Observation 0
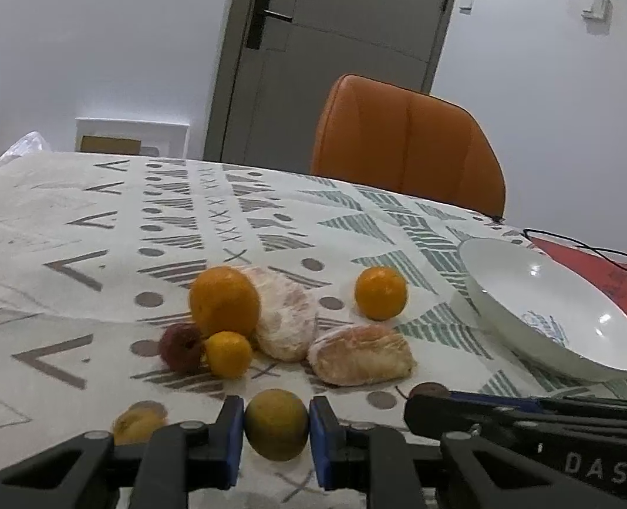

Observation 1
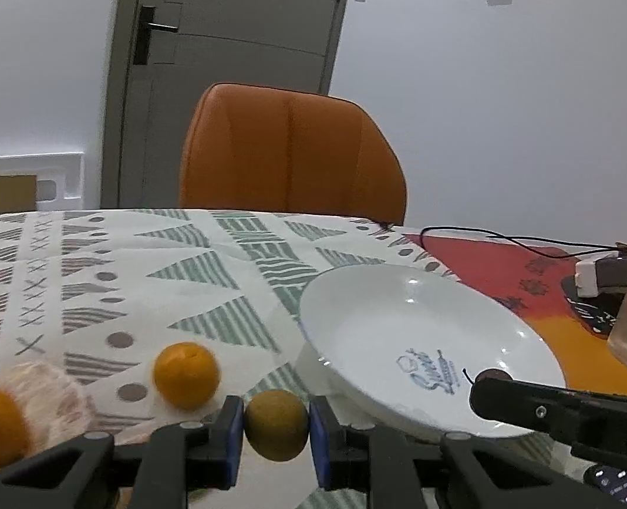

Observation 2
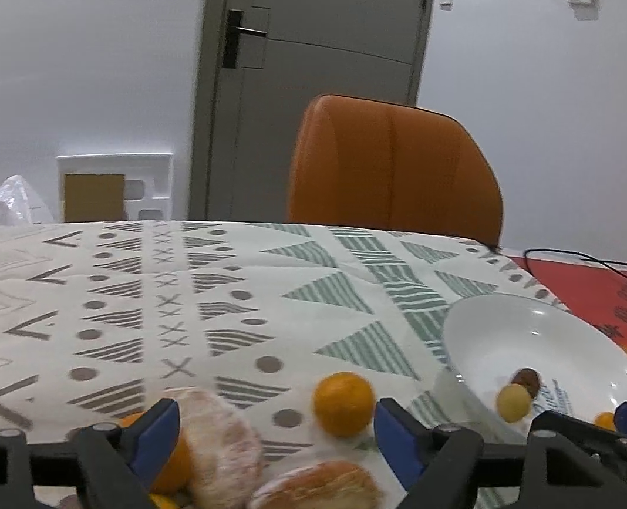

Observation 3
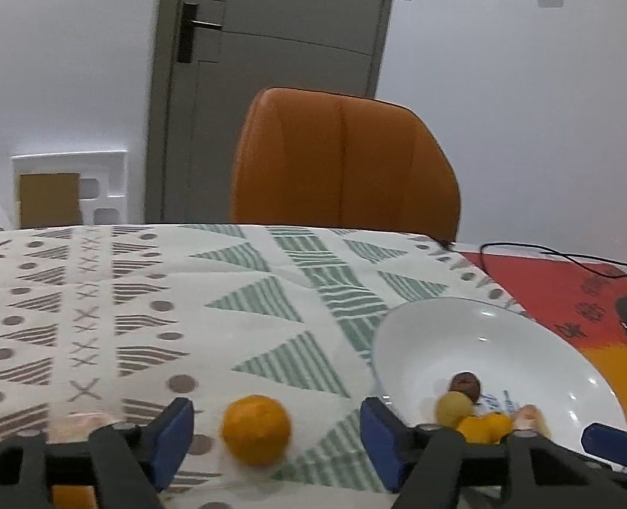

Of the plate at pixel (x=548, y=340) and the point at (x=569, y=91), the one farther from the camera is the point at (x=569, y=91).
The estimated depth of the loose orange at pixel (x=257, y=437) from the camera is 21.2 cm.
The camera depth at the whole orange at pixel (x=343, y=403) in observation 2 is 24.1 cm.
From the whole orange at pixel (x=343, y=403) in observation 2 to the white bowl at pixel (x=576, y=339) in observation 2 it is 25.6 cm.
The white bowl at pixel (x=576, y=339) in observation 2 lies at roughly 35.1 cm from the camera.
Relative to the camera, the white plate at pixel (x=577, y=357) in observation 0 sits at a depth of 25.9 cm.
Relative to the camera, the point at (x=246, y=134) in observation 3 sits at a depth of 68.6 cm.
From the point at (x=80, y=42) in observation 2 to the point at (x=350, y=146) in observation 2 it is 122.0 cm.
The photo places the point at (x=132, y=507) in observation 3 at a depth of 6.0 cm.
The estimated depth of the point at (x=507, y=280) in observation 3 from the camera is 54.4 cm.
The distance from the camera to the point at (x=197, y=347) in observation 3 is 29.4 cm.
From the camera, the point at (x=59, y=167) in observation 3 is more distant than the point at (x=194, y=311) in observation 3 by 107.3 cm.
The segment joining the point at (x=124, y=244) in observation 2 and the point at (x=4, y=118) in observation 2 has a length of 143.8 cm.
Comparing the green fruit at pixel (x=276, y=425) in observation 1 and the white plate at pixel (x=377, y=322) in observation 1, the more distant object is the white plate.
